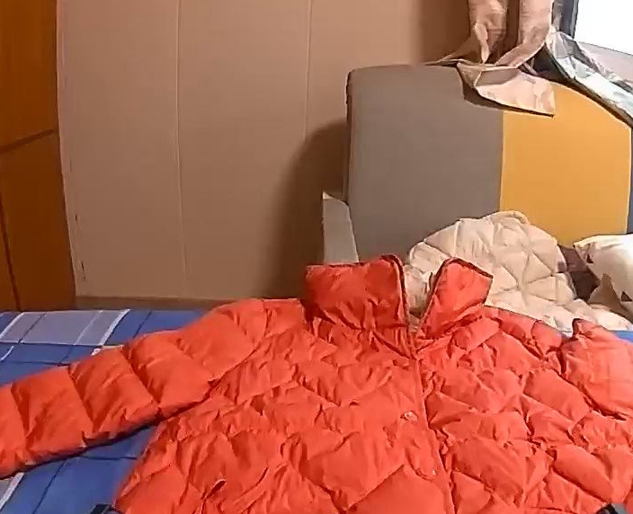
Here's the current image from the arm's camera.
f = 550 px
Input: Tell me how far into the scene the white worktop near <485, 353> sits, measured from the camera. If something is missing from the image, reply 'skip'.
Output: skip
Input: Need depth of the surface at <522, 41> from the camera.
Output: About 1.28 metres from the camera.
